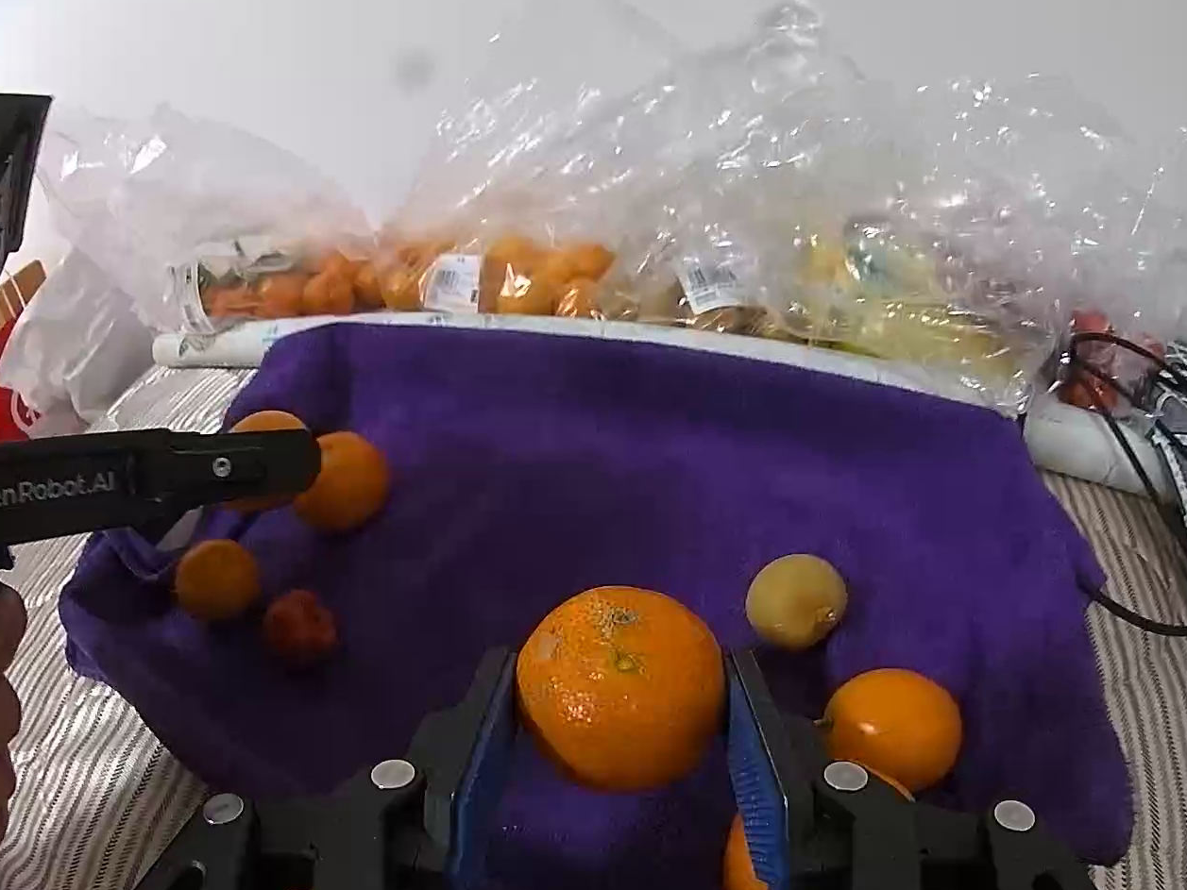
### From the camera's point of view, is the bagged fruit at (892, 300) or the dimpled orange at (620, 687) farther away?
The bagged fruit

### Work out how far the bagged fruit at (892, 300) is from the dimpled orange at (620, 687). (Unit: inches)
8.2 in

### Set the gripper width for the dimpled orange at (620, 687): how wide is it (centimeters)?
4.0 cm

